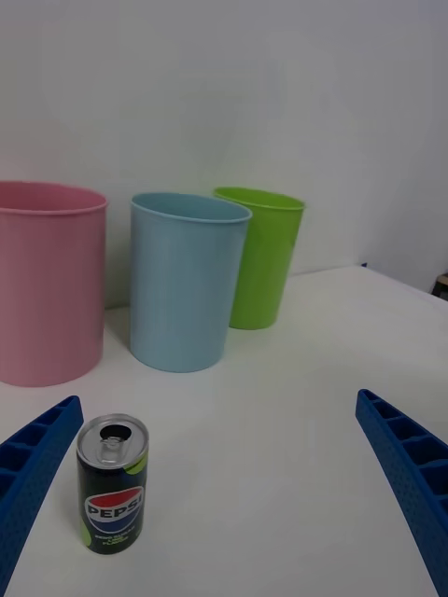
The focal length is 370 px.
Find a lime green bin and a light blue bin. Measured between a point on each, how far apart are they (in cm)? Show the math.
Lime green bin: pixel (260, 256), depth: about 59.5 cm
Light blue bin: pixel (183, 279), depth: about 46.0 cm
Difference across the image: about 11.9 cm
Depth difference = 59.5 - 46.0 = 13.5 cm
Total distance = sqrt(difference across the image^2 + depth difference^2) = sqrt(11.9^2 + 13.5^2) = 18.0 cm
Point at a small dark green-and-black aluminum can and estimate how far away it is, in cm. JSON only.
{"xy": [113, 484], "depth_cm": 25.7}
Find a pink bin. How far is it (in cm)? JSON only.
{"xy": [46, 279], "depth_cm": 40.2}
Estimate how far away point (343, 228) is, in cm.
93.6
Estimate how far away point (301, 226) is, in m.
0.849
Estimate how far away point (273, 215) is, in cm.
56.5
